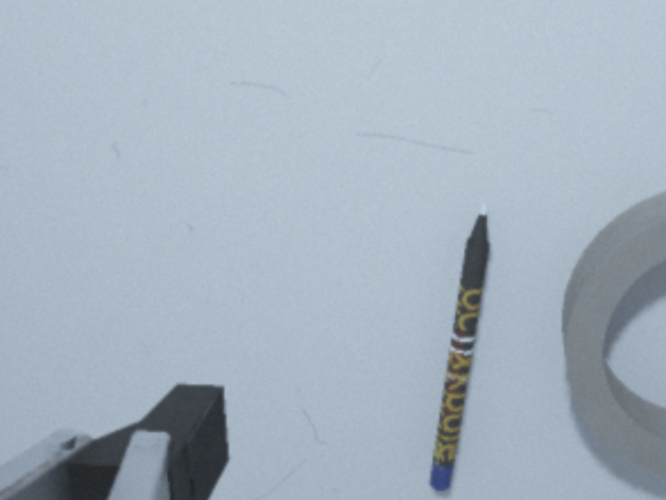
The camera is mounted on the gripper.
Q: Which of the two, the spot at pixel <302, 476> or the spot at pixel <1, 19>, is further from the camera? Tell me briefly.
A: The spot at pixel <302, 476>, I'd say.
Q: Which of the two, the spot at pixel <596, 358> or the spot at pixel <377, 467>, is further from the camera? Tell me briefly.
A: The spot at pixel <377, 467>, I'd say.
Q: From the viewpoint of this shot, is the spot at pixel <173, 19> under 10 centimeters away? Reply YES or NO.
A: NO
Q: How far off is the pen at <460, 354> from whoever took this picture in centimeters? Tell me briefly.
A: Close to 29.2 centimeters.
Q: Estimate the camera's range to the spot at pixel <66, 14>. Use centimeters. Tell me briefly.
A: 28.5 centimeters from the camera.
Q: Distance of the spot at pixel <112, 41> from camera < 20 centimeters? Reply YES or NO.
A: NO
